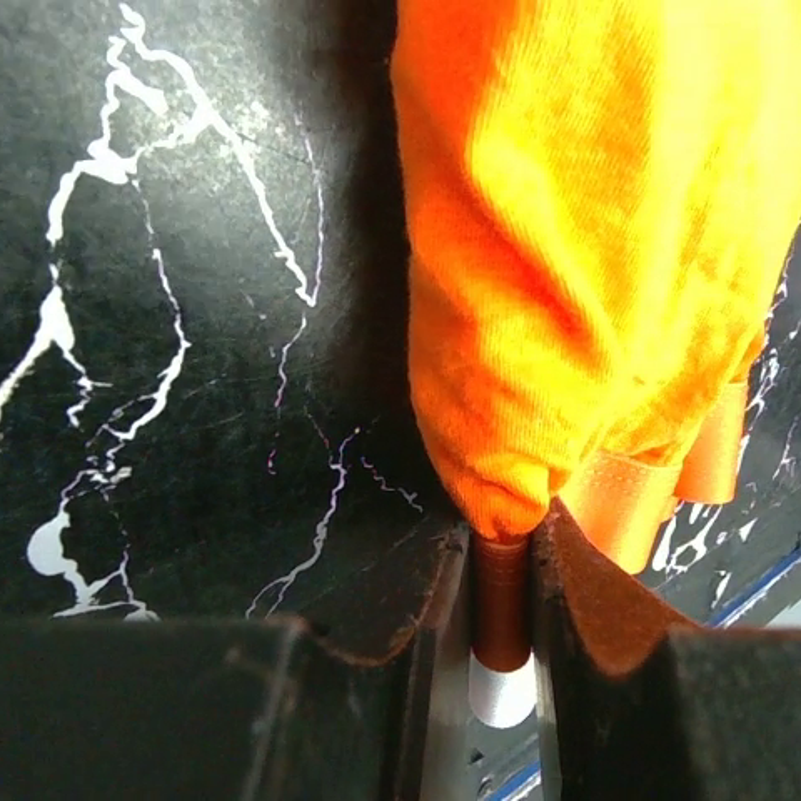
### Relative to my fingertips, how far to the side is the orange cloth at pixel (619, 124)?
right: 0.6 in

